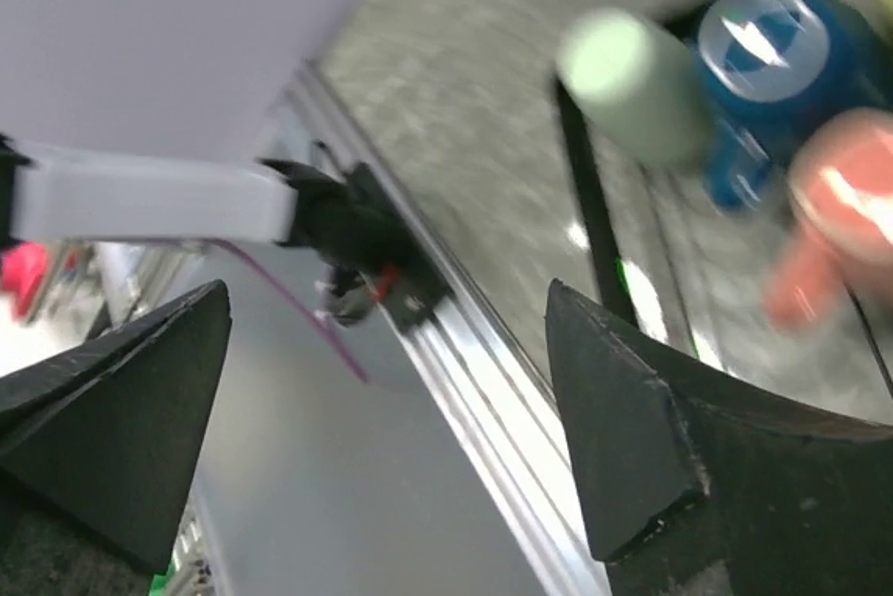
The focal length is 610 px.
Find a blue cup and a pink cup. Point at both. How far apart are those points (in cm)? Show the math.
Blue cup: pixel (790, 58), depth ≈ 27.2 cm
Pink cup: pixel (842, 170), depth ≈ 25.8 cm
Offset across the image ≈ 5.3 cm
Depth offset = 27.2 - 25.8 = 1.4 cm
Total distance = √(offset across the image² + depth offset²) = √(5.3² + 1.4²) = 5.5 cm
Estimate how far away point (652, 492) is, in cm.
8.2
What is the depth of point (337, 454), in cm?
62.5
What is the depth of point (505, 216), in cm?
53.5
